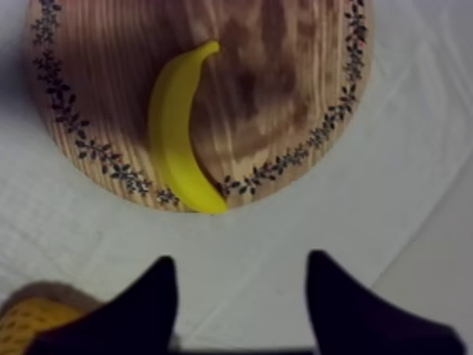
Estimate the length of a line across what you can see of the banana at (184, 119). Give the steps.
Physical span ~ 12.4 cm
Edge pixels: (181, 54), (189, 208)
Apparent span = sqrt((189 - 181)**2 + (208 - 54)**2) = 154 px
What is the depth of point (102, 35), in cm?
24.4
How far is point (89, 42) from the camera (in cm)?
24.0
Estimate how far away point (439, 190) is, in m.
0.464
